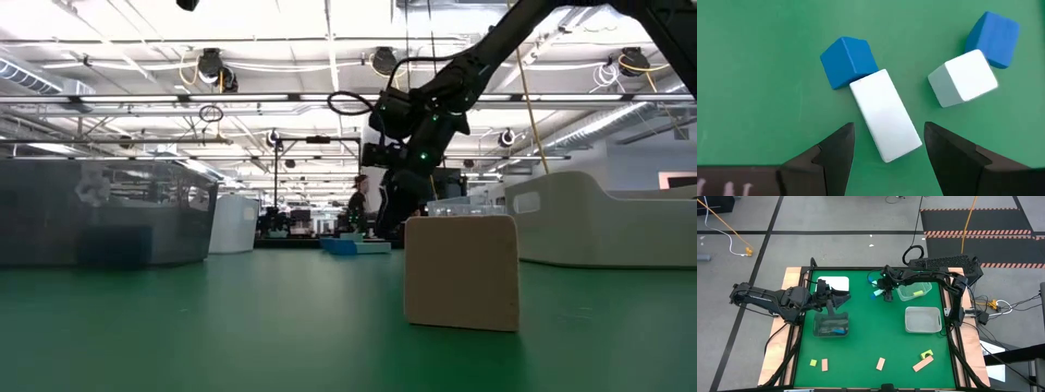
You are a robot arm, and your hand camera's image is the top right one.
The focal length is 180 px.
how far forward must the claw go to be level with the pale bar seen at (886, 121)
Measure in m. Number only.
0.009
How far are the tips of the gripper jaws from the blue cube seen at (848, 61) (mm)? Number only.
52
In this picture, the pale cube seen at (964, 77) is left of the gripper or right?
right
